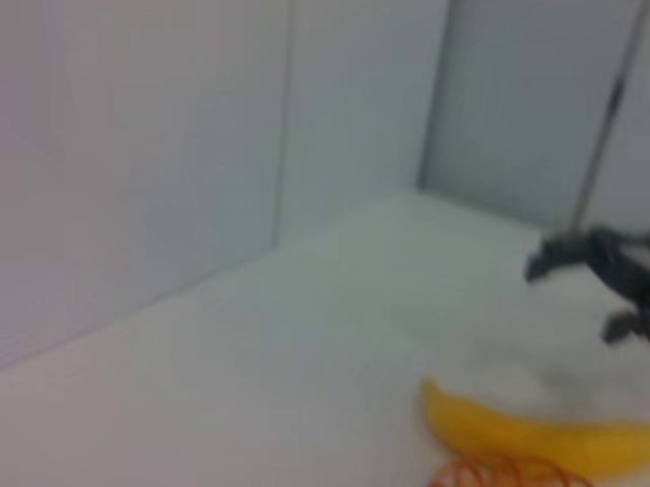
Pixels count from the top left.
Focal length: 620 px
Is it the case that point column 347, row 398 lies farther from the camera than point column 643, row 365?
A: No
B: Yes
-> A
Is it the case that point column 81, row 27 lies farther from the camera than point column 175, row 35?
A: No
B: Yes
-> A
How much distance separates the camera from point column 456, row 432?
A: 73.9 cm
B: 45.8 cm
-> B
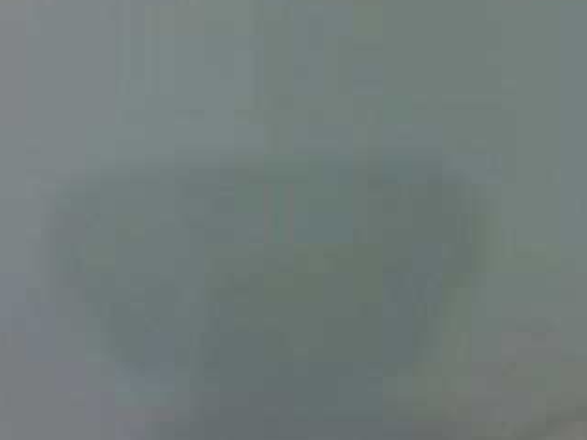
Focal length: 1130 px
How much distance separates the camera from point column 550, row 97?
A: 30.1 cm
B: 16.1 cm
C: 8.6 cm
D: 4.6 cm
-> A
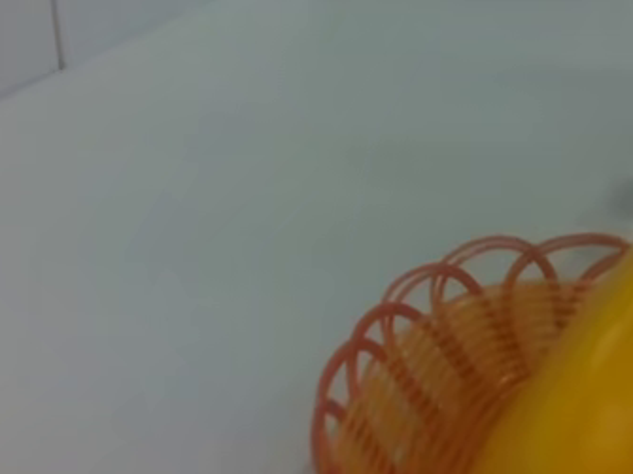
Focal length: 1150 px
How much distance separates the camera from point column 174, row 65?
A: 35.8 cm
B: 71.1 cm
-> B
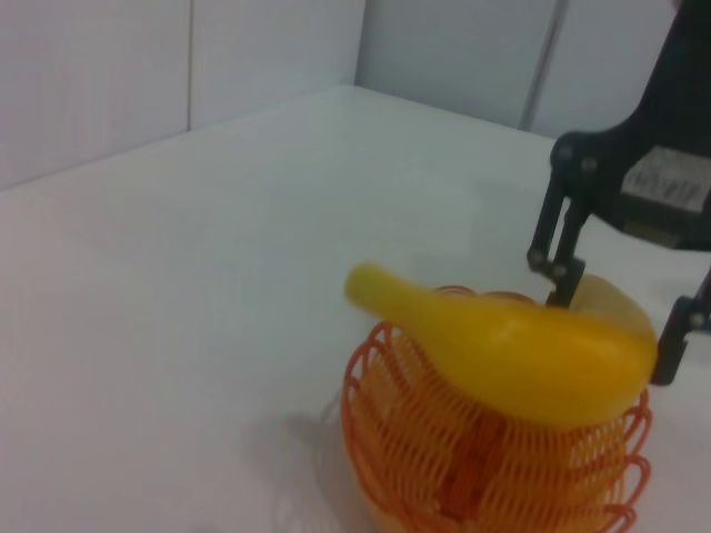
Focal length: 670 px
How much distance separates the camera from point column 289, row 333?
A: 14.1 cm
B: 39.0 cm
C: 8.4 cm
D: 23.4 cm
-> B
